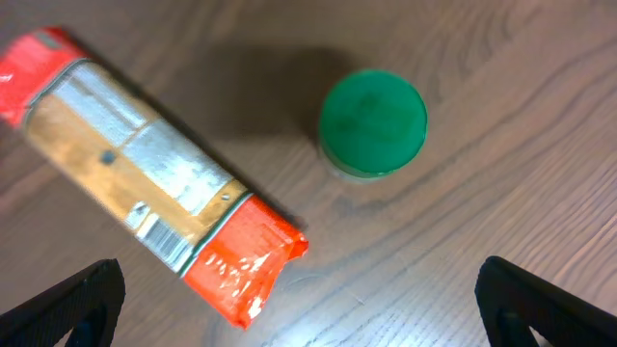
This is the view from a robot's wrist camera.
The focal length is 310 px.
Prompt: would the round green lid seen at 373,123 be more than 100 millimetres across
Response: no

